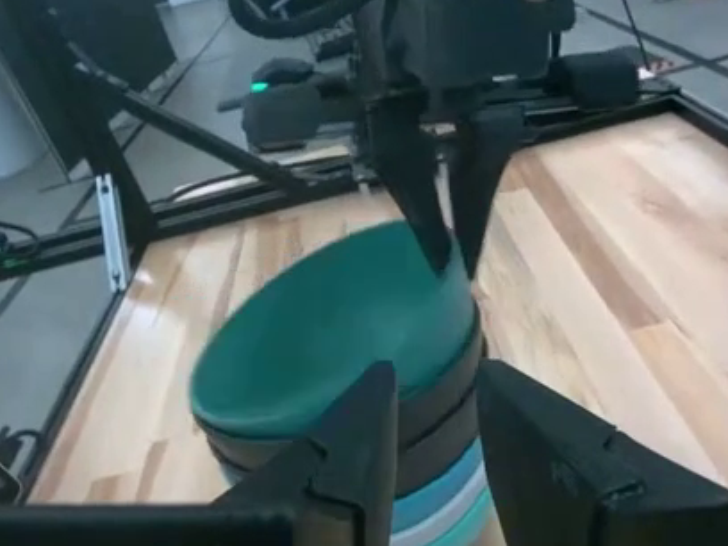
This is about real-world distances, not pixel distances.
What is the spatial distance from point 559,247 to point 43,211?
3548 millimetres

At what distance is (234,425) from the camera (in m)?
0.238

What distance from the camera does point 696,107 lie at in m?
0.702

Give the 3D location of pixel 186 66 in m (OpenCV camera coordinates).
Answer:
(-1.494, -1.739, 4.936)

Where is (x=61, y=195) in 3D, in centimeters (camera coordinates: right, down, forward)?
(-183.7, -47.1, 356.0)

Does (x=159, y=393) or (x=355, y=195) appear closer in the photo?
(x=159, y=393)

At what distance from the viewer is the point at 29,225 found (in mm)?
3294

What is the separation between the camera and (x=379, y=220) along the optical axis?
699 millimetres

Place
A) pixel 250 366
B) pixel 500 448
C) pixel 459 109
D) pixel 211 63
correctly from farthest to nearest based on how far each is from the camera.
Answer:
pixel 211 63 > pixel 250 366 > pixel 459 109 > pixel 500 448

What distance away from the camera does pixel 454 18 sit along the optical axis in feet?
0.675

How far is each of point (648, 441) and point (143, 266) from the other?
61.2cm

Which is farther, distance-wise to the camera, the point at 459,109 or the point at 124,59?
the point at 124,59

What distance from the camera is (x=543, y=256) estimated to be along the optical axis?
22.09 inches

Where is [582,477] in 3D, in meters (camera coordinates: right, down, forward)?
(0.025, 0.023, 0.064)

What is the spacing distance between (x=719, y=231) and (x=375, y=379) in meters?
0.543

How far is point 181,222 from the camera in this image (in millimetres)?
798

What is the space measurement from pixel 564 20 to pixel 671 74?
3.291m

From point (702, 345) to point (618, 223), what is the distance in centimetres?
18.2

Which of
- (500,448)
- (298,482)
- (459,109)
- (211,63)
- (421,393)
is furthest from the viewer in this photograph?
(211,63)

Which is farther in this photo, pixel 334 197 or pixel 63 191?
pixel 63 191

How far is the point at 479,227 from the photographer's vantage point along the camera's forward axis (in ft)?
0.933

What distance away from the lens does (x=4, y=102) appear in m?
3.810

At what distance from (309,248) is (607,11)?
13.404ft
